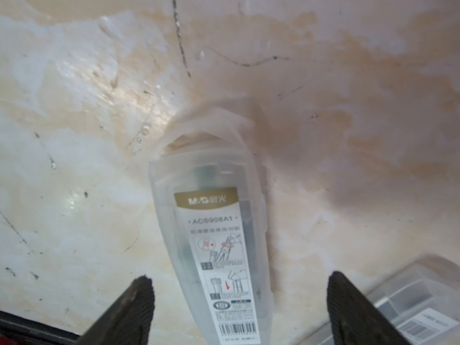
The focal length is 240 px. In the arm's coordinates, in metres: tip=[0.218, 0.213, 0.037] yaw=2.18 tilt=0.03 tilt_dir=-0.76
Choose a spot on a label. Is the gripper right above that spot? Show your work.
Label: at (220, 246)
Where the gripper would land: (243, 261)
Gap right in the image ≈ -0.010 m
Gap up in the image ≈ 0.009 m
Image right, in the arm's axes = (cos(yaw), sin(yaw)) = (cos(2.18), sin(2.18)) = (-0.572, 0.820)
Image up, in the arm's axes = (-sin(yaw), cos(yaw)) = (-0.820, -0.572)
Move = gap right × image right + gap up × image up = -0.010 × (-0.572, 0.820) + 0.009 × (-0.820, -0.572) = (-0.002, -0.013) m
New position = tip + move = (0.218, 0.213) + (-0.002, -0.013) = (0.216, 0.200) m
Length of the move = √((-0.002)² + (-0.013)²) = 0.013 m
Lined up (within 0.02 m)? 0.013 < 0.02, so yes
